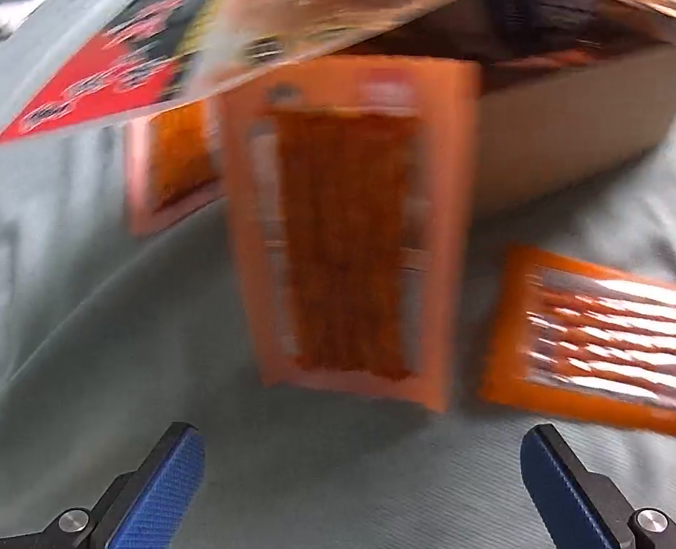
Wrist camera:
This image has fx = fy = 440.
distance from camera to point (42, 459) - 167 millimeters
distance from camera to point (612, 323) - 142 millimeters
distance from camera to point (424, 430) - 144 millimeters
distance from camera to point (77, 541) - 61 millimeters
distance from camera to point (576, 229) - 168 millimeters
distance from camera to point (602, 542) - 57 millimeters
